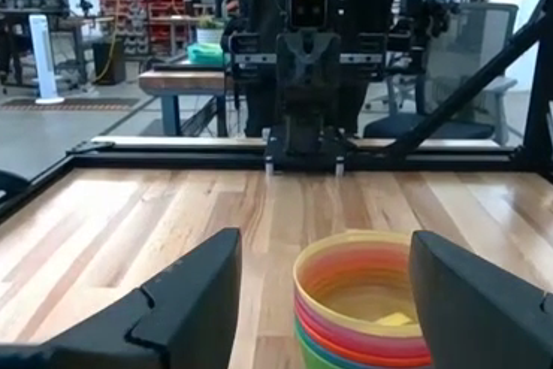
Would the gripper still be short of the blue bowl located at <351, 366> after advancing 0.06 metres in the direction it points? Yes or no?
yes
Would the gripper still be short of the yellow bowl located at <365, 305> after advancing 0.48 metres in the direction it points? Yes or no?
no
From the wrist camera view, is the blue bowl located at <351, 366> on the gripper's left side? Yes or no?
no
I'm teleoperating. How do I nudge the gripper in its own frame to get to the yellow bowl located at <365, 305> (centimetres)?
Move 5 centimetres right, 17 centimetres down and 22 centimetres forward.
